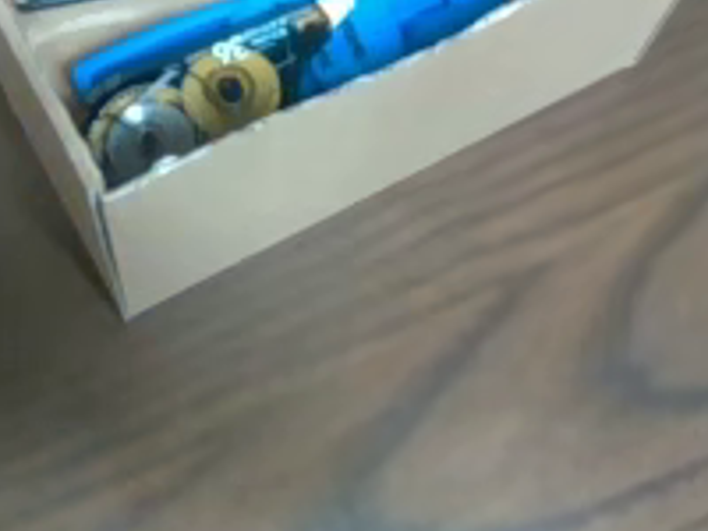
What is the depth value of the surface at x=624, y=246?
The camera is 373 mm from the surface at x=624, y=246.

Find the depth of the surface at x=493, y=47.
Looks like 312 mm.

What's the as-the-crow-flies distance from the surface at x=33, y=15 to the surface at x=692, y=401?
Estimated: 243 mm.

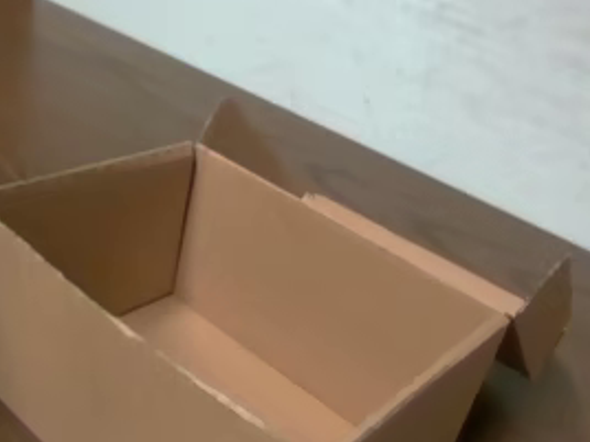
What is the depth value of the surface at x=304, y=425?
The camera is 357 mm from the surface at x=304, y=425.

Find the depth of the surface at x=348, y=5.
Looks like 713 mm.

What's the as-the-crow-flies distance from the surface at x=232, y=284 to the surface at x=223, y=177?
Estimated: 61 mm.

